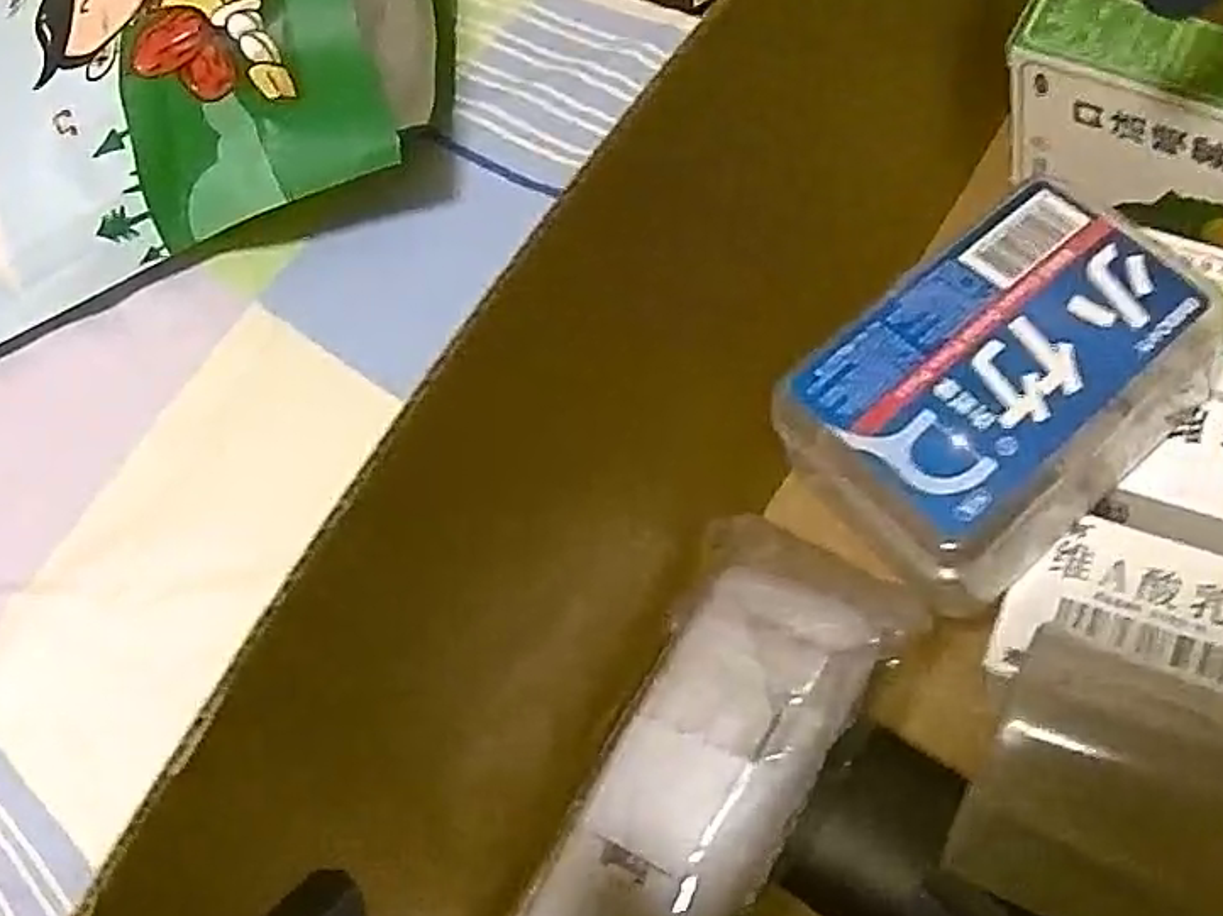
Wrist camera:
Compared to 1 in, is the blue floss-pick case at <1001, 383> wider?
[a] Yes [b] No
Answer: a
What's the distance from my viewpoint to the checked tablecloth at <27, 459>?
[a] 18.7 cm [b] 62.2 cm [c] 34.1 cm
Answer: c
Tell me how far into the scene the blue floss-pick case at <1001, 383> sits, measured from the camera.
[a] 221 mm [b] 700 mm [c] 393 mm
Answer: a
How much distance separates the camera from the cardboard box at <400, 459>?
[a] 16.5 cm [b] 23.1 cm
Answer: a
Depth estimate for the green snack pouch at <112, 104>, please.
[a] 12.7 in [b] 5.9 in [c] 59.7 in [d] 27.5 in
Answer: a
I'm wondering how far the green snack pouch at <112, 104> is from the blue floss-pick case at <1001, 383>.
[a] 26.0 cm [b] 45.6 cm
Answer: a
